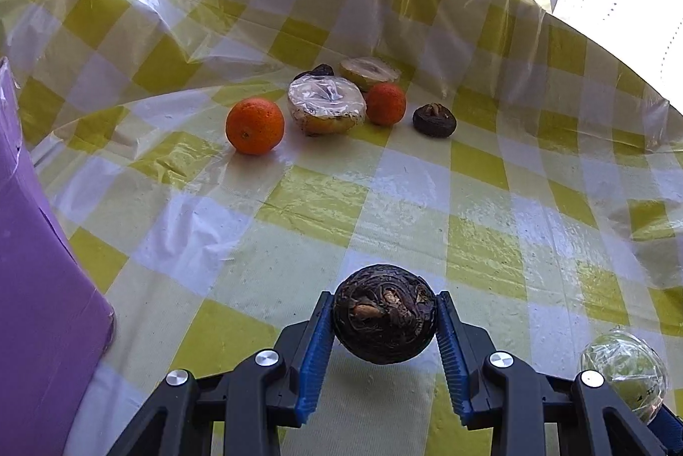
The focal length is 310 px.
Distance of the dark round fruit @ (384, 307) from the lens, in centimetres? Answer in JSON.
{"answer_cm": 10.5}
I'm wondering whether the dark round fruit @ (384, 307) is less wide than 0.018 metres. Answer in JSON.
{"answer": false}
